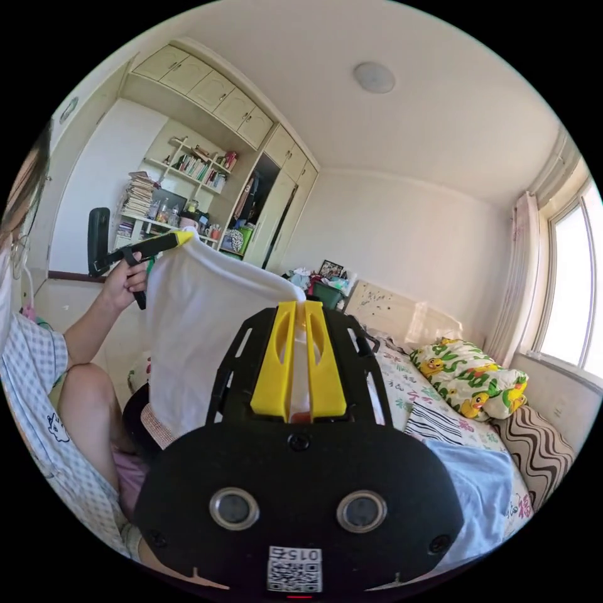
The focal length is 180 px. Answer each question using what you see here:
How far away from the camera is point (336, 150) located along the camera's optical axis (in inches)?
93.12

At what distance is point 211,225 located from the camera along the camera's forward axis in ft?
7.52

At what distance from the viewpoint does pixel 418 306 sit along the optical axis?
7.610 ft

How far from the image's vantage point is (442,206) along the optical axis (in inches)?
81.38

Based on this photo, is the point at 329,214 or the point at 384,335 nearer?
the point at 384,335

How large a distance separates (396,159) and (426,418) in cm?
330.1

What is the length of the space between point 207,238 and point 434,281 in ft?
11.15

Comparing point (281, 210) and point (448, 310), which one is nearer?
point (448, 310)

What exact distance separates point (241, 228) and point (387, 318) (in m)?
2.72

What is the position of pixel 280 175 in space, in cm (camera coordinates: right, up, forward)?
(-32.8, 222.1, 255.0)

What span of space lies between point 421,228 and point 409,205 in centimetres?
46.3

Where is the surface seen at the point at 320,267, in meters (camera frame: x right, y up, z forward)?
(0.384, 0.696, 3.161)

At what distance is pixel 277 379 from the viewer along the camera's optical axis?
69mm

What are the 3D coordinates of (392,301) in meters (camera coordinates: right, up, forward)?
(1.424, 0.067, 2.504)

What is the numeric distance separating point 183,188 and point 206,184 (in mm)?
371

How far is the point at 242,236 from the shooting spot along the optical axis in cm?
265.3

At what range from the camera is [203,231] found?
2.23m

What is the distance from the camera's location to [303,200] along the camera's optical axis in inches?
128.85

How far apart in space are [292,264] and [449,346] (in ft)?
9.53

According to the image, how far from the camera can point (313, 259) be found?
10.597 ft

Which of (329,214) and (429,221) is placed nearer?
(429,221)
